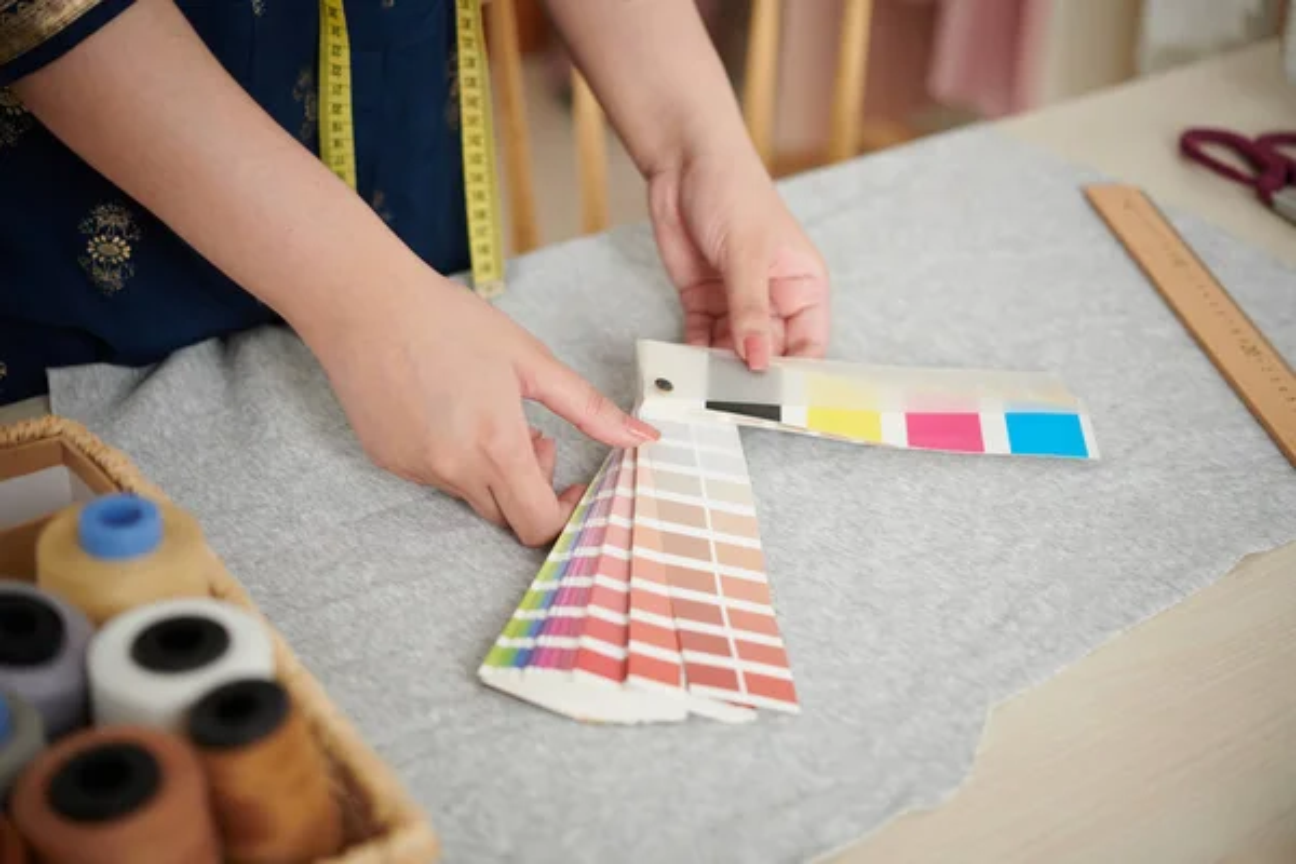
(1) camera to the magenta color swatch at <945, 433> distance pls
No need to be exact. Answer in a sentence.
Solution: It's 38 inches away.
(2) How far would I have to move to get from the blue color swatch at <1046, 435> to the white thread spool at <171, 659> in a straight line? No need to be exact. Tell me briefly.
Solution: About 19 inches.
(3) Based on this photo, what's the distance between the blue thread spool at <122, 556> and the magenta color swatch at <945, 433>? No need to be exact. Answer in a sentence.
Solution: It comes to 17 inches.
(4) Say which is more distant from the camera: the blue color swatch at <1046, 435> or the white thread spool at <171, 659>. Tell me briefly.
Solution: The blue color swatch, by depth.
